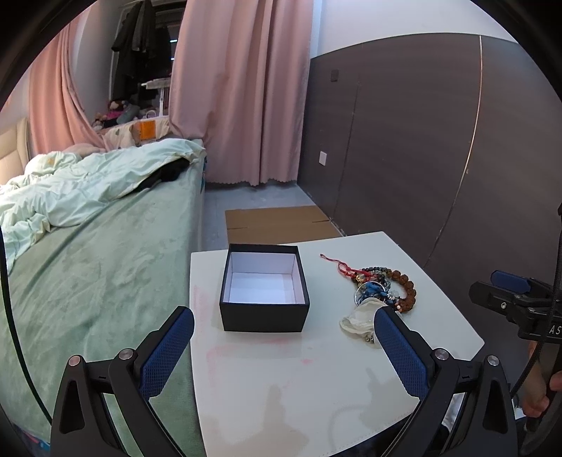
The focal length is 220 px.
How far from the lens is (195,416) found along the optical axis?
0.165 meters

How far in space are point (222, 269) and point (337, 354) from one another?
22.8cm

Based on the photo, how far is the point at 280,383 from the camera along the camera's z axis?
212mm

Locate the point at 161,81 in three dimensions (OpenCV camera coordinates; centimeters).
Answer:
(-95.9, -128.8, 114.3)

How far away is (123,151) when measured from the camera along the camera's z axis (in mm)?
877

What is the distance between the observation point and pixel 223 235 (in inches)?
47.70

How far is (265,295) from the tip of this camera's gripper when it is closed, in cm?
19.5

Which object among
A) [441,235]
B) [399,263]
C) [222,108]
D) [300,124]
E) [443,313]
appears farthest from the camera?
[300,124]

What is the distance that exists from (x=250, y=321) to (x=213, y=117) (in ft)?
5.221

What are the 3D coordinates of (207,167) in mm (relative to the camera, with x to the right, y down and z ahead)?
(-596, -609, 1558)

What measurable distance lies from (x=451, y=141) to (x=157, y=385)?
35.11 inches

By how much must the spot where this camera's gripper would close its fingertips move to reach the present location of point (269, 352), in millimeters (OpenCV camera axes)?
(-16, 99, 114)

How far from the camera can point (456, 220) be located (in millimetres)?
570

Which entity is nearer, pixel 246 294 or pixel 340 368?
pixel 340 368

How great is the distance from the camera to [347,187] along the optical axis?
3.984 ft

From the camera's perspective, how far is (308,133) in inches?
62.11

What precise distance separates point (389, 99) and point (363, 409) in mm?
1103

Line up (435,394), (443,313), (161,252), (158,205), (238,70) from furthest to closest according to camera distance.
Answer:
(238,70) > (158,205) > (161,252) > (443,313) > (435,394)

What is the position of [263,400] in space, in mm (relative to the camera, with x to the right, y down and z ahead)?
(-21, 170, 191)

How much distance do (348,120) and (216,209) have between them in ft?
3.435

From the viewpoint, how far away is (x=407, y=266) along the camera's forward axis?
1.310ft

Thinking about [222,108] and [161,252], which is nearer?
[161,252]

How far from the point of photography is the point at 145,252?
0.369 m

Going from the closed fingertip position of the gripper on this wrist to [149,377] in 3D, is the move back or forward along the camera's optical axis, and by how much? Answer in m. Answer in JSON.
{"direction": "back", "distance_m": 0.074}

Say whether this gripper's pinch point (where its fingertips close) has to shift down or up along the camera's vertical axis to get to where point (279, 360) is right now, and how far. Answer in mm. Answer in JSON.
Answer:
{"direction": "down", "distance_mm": 106}

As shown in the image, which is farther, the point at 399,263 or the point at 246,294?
the point at 399,263

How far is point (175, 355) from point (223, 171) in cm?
172.0
